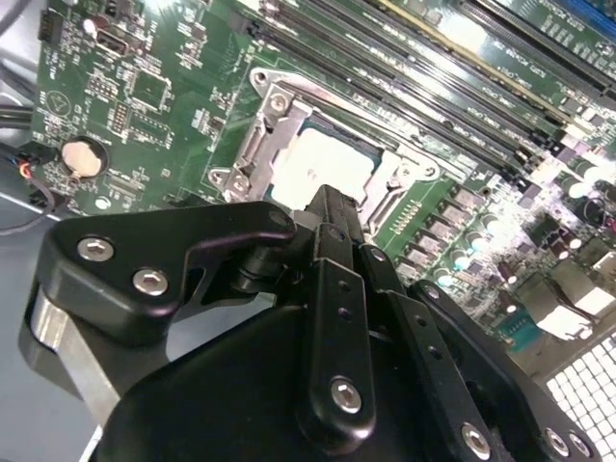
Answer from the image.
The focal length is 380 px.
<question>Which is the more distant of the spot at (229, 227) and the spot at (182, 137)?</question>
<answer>the spot at (182, 137)</answer>
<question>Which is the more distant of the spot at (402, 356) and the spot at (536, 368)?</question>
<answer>the spot at (536, 368)</answer>
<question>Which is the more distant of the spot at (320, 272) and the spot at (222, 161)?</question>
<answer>the spot at (222, 161)</answer>
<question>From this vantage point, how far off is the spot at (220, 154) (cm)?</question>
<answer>19.7 cm</answer>
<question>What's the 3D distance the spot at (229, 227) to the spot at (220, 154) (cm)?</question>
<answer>11.0 cm</answer>
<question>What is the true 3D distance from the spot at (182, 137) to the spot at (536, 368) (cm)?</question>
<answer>23.8 cm</answer>
